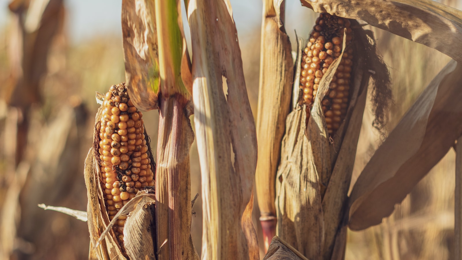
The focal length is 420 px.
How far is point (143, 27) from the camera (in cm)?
32.1
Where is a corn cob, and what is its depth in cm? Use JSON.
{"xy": [122, 153], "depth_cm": 32.5}
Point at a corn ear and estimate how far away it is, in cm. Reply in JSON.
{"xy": [320, 64], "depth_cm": 39.3}
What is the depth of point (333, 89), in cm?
39.0
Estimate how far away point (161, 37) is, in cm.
31.3
